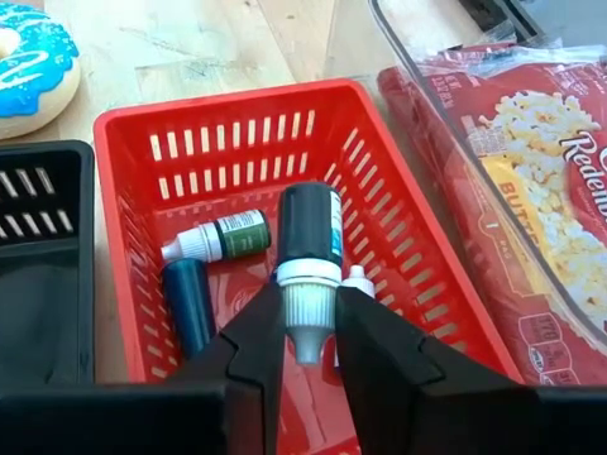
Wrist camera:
lens-to-blue bottle at (189, 301) distance - 165 mm.
closer one (the point at (536, 426), the red basket at (392, 247)) - The point at (536, 426).
the popcorn bag at (544, 177) depth estimate - 189 mm.
est. distance the red basket at (392, 247) to the white cap at (309, 309) - 84 mm.
depth of the white cap at (309, 309) - 105 mm.
farther from lens, the point at (401, 322) or the green bottle at (235, 234) - The green bottle at (235, 234).
